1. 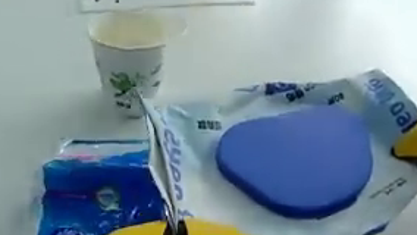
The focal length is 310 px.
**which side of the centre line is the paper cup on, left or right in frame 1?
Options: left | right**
left

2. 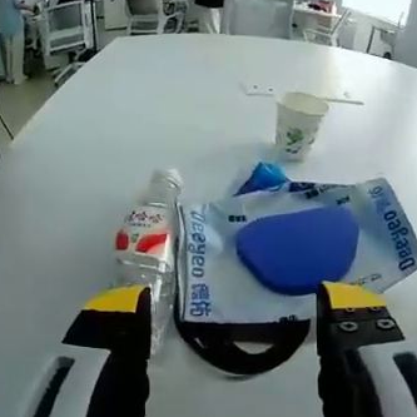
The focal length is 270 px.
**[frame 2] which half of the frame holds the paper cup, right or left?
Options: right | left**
right

